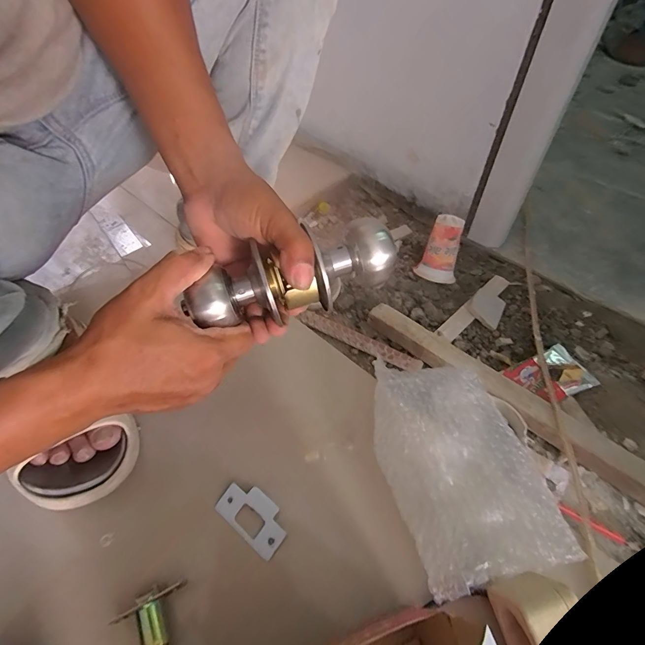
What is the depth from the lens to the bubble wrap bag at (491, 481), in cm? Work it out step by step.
Edges: (376, 360), (469, 594)
Actual size across the view ≈ 23.0 cm
Apparent size = sqrt((469 - 376)^2 + (594 - 360)^2) = 252 px
Focal length ≈ 360 px
Depth = focal length * actual size / apparent size = 360 * 23.0 / 252 = 32.9 cm
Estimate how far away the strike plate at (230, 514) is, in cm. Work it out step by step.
Edges: (227, 487), (281, 544)
Actual size across the view ≈ 7.3 cm
Apparent size = sqrt((281 - 227)^2 + (544 - 487)^2) = 79 px
Depth = focal length * actual size / apparent size = 360 * 7.3 / 79 = 33.3 cm
